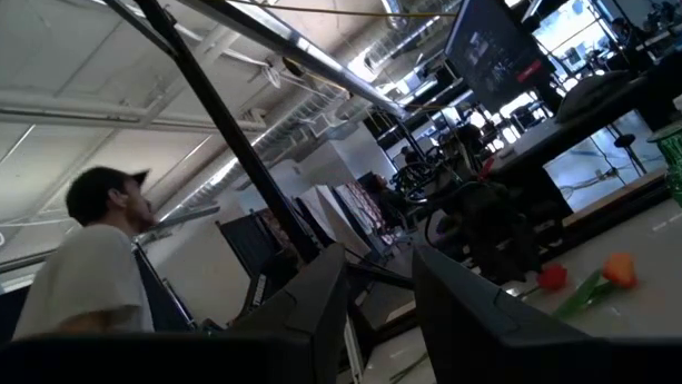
Query: Out of pixel 472,27 and pixel 53,236, which one is the farther away?
Result: I think pixel 53,236.
Query: How far away does pixel 544,220 sit from the point where this was shot?
Result: That's 0.52 m.
Query: distance pixel 191,187 and pixel 11,265
Result: Looks like 2.12 m.
Query: Any idea how far pixel 472,27 is from pixel 540,17?
Result: Straight line: 4.31 m.
Query: Measured from the camera, is pixel 191,187 farther than pixel 11,265?
Result: yes
Query: At what distance from the camera does pixel 540,17 appear?
Result: 4.57 m from the camera.
Query: In three-dimensional space, how far apart are pixel 53,236 and pixel 156,112?
Result: About 2.23 m apart.
